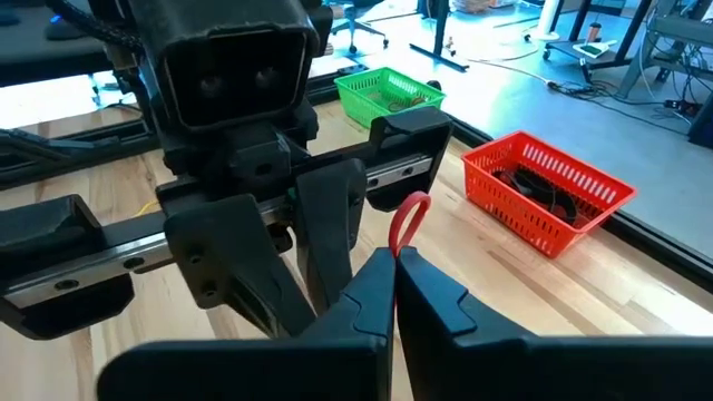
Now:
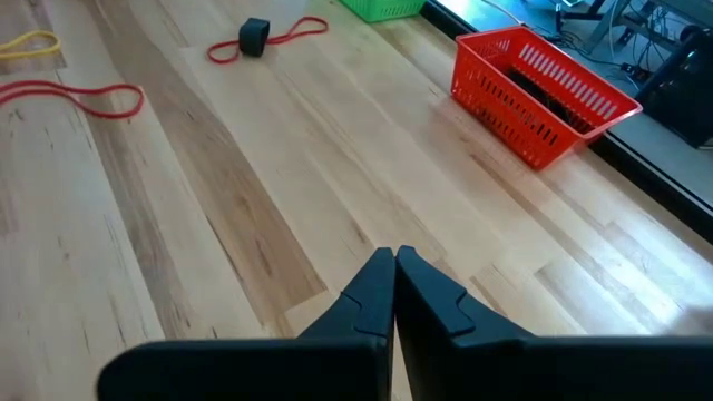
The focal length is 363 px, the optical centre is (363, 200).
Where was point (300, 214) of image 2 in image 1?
hidden
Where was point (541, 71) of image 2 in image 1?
[544, 166]
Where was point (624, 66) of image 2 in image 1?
[668, 103]
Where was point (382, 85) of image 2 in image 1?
hidden
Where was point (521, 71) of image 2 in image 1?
[528, 166]
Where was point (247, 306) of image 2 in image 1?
out of view
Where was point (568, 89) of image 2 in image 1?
[571, 179]
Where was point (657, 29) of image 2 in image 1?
[694, 63]
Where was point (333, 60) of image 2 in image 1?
hidden
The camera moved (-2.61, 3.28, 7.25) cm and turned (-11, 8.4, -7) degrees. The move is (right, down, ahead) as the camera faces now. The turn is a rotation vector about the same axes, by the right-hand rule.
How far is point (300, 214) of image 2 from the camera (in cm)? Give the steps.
Same point in image 1: hidden, so can't triangulate
Depth ~ 24.9 cm
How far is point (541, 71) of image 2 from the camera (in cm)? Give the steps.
Same point in image 1: (544, 166)
Lens distortion: small
Corrected for the turn = (544, 166) rotated by (11, -8.4, 7) degrees = (493, 117)
Parallax in x = 493 - 541 = -48 px
Pixels from centre = 493 - 363 = 130 px
Depth = (focal length * move right - pixels from centre * move ahead) / parallax = (363 * (-2.61) - 130 * 7.25) / (-48) = (-947.43 - 942.5) / (-48) = -1889.93 / (-48) = 39.4 cm
